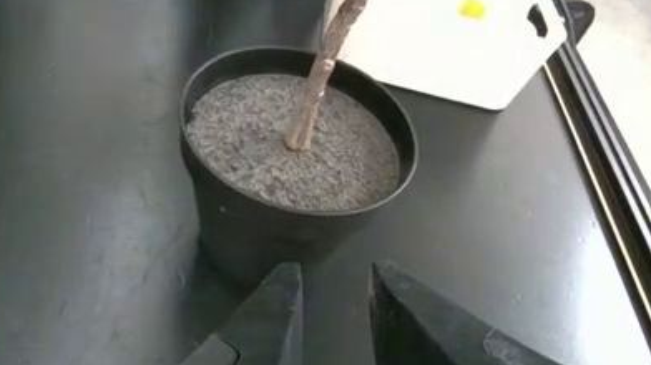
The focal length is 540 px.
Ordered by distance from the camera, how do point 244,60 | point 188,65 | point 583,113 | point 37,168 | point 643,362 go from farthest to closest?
1. point 583,113
2. point 188,65
3. point 643,362
4. point 37,168
5. point 244,60

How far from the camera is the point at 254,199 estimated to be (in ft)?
0.740

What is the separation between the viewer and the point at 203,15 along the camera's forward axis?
0.481 meters

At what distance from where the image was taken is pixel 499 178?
0.438 metres

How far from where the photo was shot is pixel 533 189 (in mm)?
440

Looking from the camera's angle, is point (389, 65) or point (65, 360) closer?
point (65, 360)

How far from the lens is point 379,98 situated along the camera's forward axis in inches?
12.14

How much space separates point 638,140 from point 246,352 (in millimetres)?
2470

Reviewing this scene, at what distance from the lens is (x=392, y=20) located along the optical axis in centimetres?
43.1

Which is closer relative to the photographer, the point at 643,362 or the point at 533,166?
the point at 643,362

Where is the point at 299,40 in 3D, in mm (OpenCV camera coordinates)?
(-24, -128, 495)

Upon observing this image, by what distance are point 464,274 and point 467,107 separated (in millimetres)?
189

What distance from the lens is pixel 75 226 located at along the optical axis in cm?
30.4

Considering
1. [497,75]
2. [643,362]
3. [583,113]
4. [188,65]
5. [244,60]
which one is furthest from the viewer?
[583,113]

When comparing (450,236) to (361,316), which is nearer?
(361,316)

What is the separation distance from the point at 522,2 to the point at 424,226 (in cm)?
26.6

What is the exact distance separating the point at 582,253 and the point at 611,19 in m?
2.961

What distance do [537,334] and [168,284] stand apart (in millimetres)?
228

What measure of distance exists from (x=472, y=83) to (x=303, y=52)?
0.703ft

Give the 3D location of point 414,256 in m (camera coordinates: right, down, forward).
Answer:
(0.058, 0.049, 0.359)

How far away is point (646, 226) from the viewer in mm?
424

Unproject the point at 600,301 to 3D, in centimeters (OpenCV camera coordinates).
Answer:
(18.7, 8.1, 37.7)

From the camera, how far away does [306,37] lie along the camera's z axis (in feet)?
1.645
